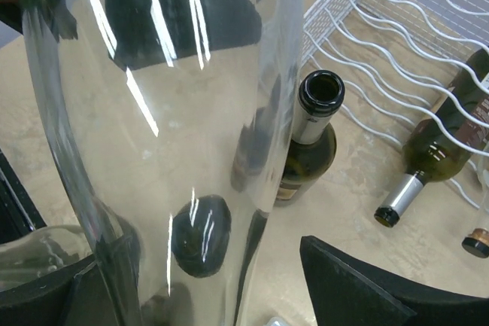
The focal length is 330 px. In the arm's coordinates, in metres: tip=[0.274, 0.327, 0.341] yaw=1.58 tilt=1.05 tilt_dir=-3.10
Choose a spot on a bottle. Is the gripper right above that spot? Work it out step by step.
Bottle: pixel (435, 158)
Spot straight below the gripper: (233, 257)
Error right in the image: about 0.260 m
Error up in the image: about 0.114 m
Image right, in the arm's axes = (cos(yaw), sin(yaw)) = (cos(1.58), sin(1.58)) = (-0.009, 1.000)
Image up, in the arm's axes = (-sin(yaw), cos(yaw)) = (-1.000, -0.009)
Move = error right * image right + error up * image up = 0.260 * (-0.009, 1.000) + 0.114 * (-1.000, -0.009) = (-0.116, 0.259) m
Target = tip + move = (0.274, 0.327) + (-0.116, 0.259) = (0.158, 0.586) m
Distance to move = sqrt((-0.116)^2 + 0.259^2) = 0.284 m
Lined up (within 0.02 m)? 0.284 >= 0.02, so no
